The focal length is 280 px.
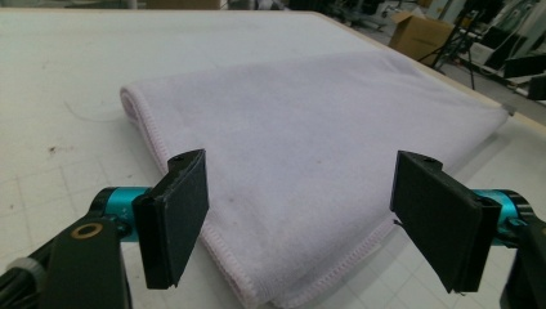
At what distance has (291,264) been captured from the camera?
133mm

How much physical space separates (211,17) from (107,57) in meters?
0.20

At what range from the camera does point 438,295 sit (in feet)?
0.51

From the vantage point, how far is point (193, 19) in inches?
15.79

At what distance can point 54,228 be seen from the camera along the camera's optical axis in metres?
0.14

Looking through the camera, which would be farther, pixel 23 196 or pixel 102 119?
pixel 102 119

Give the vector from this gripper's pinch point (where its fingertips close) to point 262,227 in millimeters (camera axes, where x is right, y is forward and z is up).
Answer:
(-15, 31, -30)

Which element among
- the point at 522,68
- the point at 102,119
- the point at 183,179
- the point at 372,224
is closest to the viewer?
the point at 183,179

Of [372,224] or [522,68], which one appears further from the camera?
[522,68]

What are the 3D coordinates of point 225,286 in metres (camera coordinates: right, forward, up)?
(-0.023, 0.135, -0.064)

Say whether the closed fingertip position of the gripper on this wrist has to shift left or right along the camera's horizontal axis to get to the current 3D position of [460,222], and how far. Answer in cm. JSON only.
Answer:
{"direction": "right", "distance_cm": 3.7}

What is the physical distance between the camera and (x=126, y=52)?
0.943 feet

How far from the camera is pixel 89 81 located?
0.23 m

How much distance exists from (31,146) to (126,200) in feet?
0.48

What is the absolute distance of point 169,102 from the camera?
0.20 m

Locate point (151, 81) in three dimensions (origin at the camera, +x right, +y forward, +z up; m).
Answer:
(-0.090, 0.206, 0.054)

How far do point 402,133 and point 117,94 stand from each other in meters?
0.25

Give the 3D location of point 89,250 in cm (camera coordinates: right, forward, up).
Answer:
(-3.7, 5.6, -2.0)

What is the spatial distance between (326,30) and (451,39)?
8.284 feet

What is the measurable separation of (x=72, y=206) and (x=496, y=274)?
0.25 metres

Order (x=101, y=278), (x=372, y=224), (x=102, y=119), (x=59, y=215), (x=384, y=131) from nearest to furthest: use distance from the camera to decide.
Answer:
(x=101, y=278)
(x=59, y=215)
(x=372, y=224)
(x=102, y=119)
(x=384, y=131)

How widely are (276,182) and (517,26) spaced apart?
3709 mm

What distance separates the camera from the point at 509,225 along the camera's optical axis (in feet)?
0.23

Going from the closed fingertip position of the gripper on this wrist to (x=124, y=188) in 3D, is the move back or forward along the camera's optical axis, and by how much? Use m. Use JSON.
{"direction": "back", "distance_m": 0.032}

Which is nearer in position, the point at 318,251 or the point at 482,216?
the point at 482,216

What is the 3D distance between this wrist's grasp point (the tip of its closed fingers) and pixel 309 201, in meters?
0.06

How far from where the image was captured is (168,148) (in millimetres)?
173
